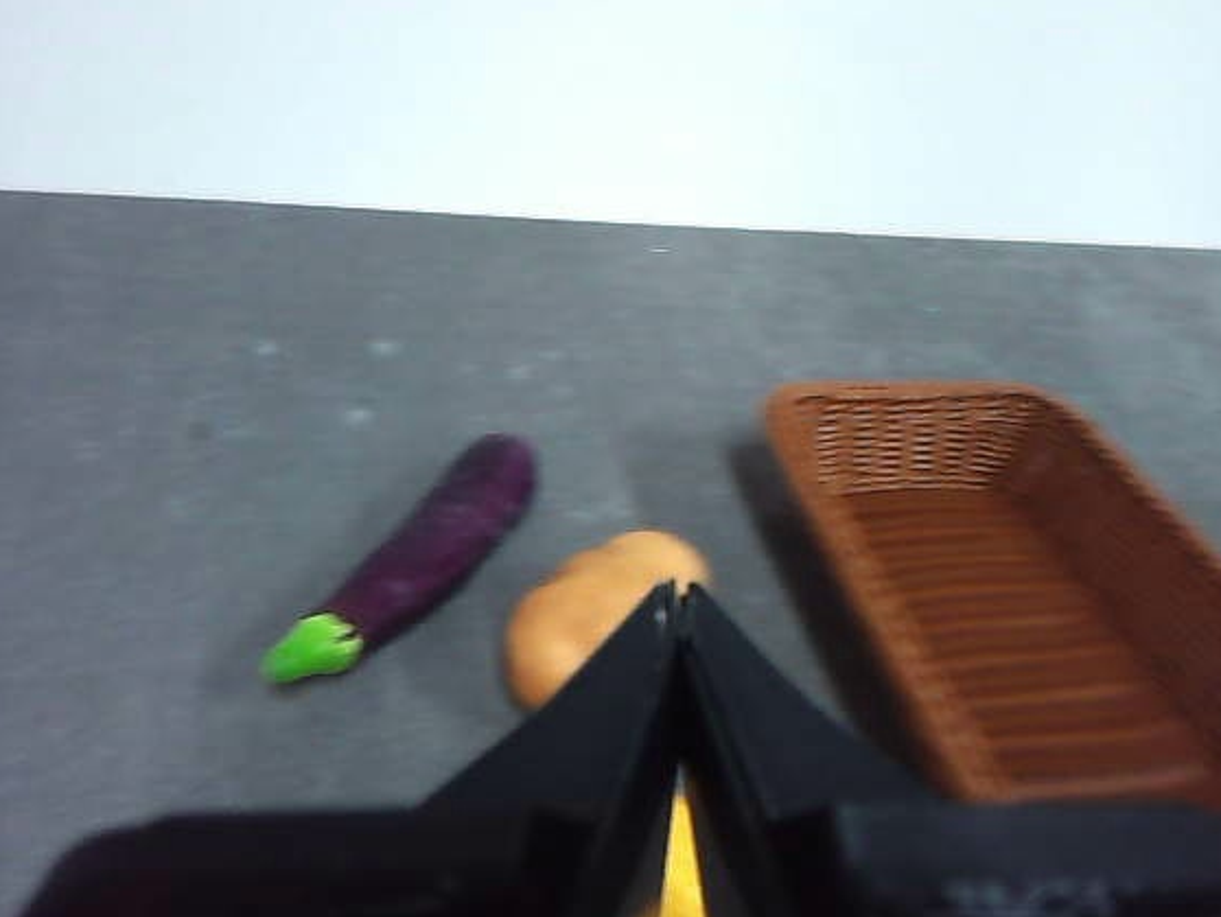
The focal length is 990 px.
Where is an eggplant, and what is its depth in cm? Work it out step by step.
Pixel: (454, 528)
Edge pixels: (381, 545), (439, 602)
Size in the image = √((439 - 381)² + (602 - 545)²) = 81 px
Physical size ≈ 3.4 cm
Depth = focal length × physical size / size in the image = 990 × 3.4 / 81 = 41.6 cm
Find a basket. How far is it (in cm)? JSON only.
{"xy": [1071, 648], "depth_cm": 49.1}
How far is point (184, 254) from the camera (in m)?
0.646
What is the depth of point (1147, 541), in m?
0.500
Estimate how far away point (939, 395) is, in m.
0.554
